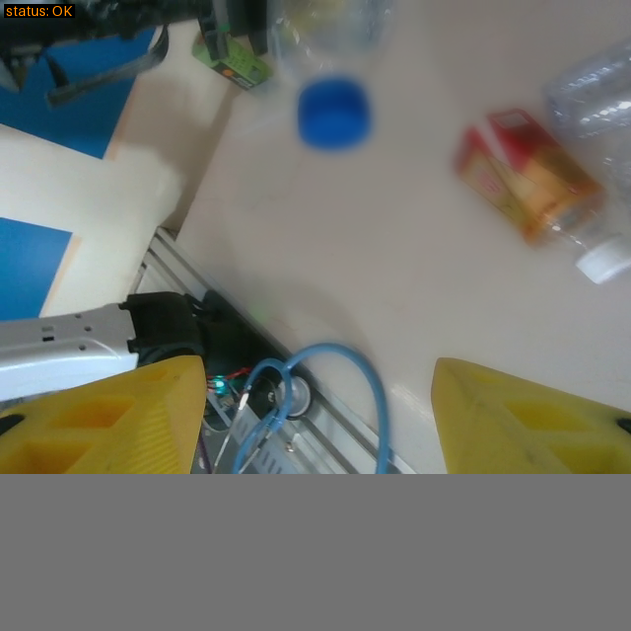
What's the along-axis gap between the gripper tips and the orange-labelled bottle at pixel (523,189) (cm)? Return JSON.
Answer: {"result_cm": 17.5}
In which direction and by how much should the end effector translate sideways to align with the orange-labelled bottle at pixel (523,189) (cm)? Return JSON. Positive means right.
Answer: {"right_cm": 13.6}
